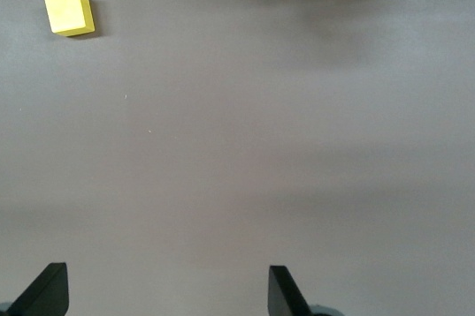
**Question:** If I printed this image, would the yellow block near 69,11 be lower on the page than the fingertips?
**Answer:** no

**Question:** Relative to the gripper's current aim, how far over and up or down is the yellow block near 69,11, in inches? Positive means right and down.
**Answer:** (-6.3, -8.5)

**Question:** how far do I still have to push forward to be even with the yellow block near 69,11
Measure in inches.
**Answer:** 13.3

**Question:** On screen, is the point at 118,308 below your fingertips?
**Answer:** yes

